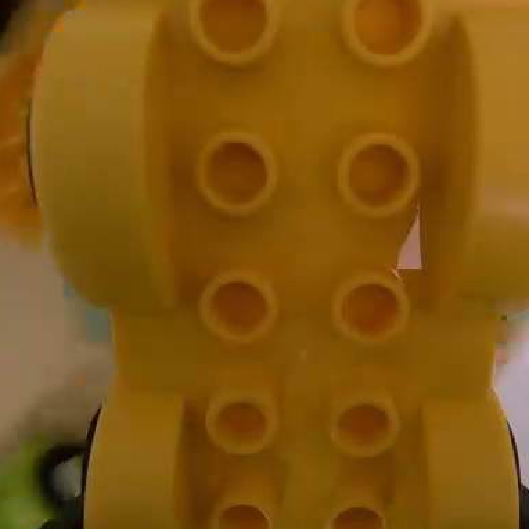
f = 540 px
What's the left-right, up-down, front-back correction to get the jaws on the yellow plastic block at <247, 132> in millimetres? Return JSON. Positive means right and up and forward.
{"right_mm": -6, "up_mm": 64, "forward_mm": -9}

